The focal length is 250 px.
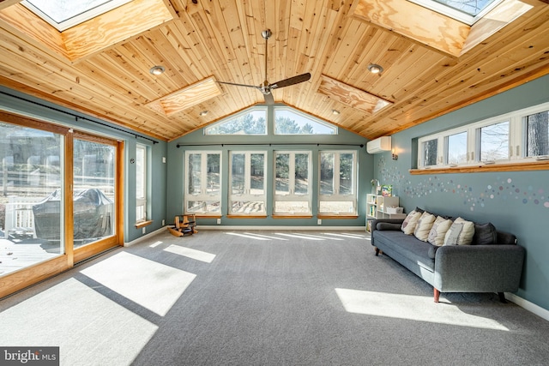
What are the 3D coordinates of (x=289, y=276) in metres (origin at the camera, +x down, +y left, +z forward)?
(1.26, -0.20, 3.38)

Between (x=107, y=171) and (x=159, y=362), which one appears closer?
(x=159, y=362)

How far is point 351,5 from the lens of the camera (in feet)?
7.55

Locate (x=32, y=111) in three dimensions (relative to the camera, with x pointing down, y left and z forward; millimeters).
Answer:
(-845, 2842, 2934)

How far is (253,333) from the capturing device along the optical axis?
2.11 meters

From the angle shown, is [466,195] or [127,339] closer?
[127,339]

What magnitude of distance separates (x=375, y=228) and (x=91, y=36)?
469 cm

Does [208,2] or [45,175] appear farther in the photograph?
[45,175]

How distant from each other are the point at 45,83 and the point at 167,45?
1431 millimetres

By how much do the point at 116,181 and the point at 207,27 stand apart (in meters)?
3.45

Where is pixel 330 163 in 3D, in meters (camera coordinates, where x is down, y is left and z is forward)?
(-0.52, -1.49, 6.62)

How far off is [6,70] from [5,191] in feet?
4.21

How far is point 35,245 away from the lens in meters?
3.15

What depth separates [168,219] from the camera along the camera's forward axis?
6547 millimetres

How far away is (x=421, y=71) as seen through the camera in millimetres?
3025

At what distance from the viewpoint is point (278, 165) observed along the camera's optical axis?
6.63 metres

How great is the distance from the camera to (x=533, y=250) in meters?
2.51

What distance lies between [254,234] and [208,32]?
425 cm

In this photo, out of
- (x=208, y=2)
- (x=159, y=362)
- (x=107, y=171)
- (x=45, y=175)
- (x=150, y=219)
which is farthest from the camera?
(x=150, y=219)

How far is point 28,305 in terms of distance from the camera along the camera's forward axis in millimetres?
2486

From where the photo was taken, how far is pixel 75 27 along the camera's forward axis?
8.03 ft

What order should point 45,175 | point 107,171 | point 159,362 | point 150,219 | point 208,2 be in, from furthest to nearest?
1. point 150,219
2. point 107,171
3. point 45,175
4. point 208,2
5. point 159,362

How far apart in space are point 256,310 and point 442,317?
5.84 feet
